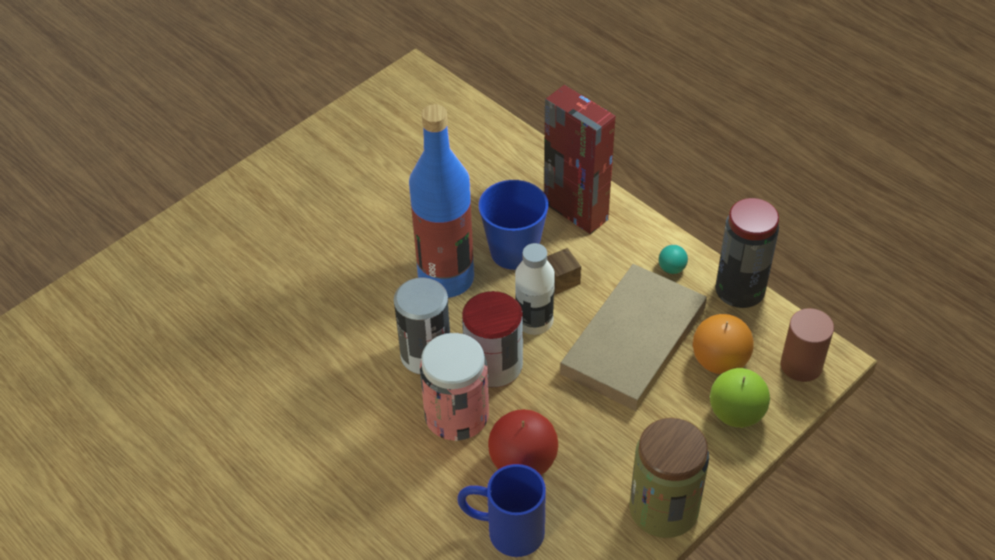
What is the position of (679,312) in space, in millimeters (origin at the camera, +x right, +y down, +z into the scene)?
(235, 42, 1746)

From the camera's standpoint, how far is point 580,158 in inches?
69.94

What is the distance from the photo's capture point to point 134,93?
10.903 ft

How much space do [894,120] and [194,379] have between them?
2.06 m

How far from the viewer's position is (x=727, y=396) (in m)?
1.62

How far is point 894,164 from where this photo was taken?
10.245 ft

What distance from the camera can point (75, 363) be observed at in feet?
5.72

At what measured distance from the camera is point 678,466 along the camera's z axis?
1466mm

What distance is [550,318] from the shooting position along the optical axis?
1.75 meters

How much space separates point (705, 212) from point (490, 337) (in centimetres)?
150.8

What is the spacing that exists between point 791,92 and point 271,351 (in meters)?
1.92

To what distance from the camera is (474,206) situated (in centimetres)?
190.7

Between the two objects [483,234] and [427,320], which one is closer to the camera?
[427,320]

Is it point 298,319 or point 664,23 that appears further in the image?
point 664,23

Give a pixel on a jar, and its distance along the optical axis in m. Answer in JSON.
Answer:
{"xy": [455, 386], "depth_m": 1.569}

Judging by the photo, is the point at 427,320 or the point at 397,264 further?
the point at 397,264

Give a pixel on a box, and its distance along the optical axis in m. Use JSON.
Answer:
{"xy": [633, 337], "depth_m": 1.722}

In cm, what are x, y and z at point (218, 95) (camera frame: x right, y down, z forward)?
(-68.6, -45.4, 331.4)

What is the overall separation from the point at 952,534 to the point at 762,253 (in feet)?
3.58
